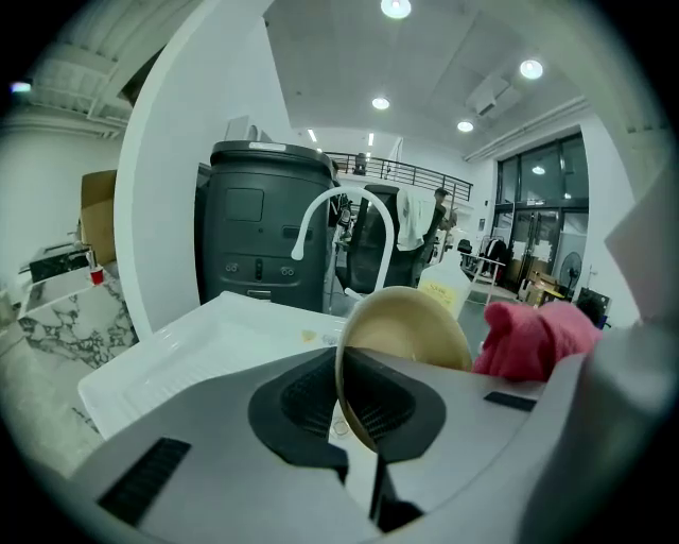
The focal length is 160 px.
Do you have the tan bowl in sight?
yes

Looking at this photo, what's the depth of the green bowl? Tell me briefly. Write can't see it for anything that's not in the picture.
can't see it

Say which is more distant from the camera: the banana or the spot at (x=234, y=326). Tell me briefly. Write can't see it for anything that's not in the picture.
can't see it

